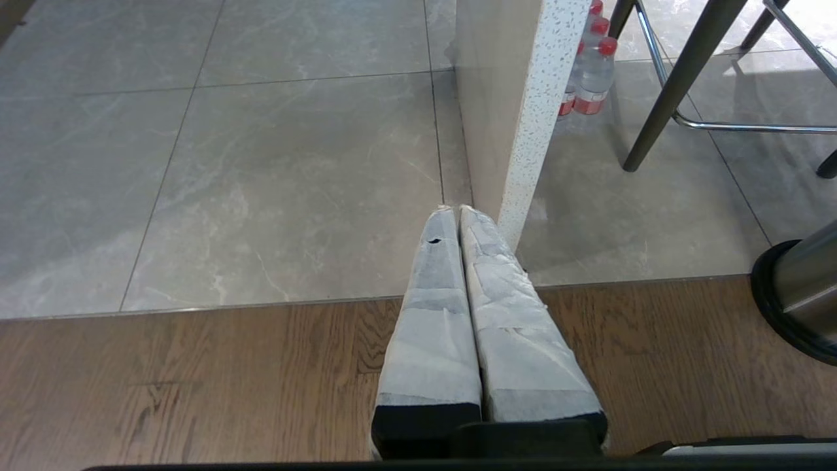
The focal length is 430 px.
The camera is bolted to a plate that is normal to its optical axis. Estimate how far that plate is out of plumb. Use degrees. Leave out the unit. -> 58
